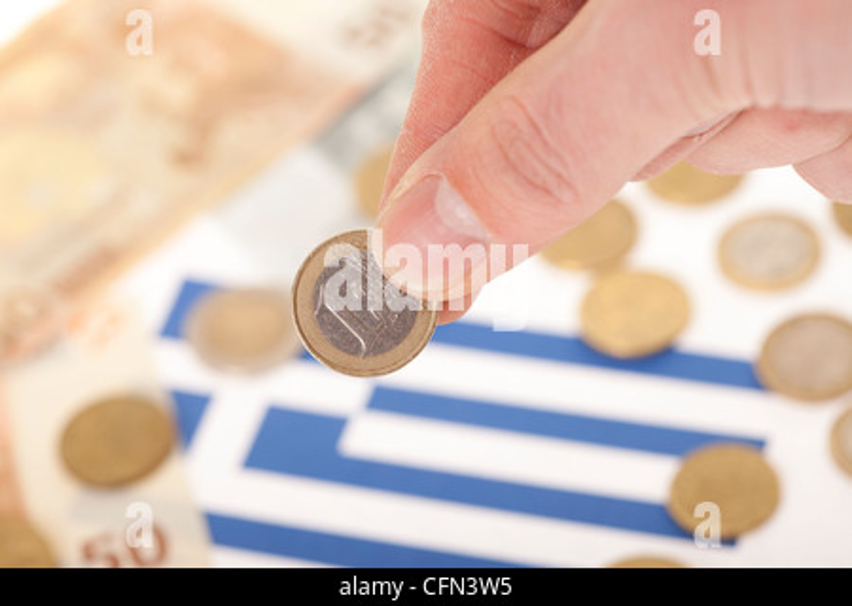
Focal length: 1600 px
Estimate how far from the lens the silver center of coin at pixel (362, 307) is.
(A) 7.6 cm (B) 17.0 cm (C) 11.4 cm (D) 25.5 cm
(D) 25.5 cm
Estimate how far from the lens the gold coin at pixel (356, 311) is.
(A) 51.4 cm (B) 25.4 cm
(B) 25.4 cm
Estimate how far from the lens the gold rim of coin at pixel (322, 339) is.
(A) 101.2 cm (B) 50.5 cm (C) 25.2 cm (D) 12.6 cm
(C) 25.2 cm
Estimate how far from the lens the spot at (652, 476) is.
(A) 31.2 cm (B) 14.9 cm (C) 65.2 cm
(A) 31.2 cm
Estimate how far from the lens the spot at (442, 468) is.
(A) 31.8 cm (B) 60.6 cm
(A) 31.8 cm
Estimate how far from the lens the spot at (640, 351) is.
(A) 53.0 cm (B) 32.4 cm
(B) 32.4 cm
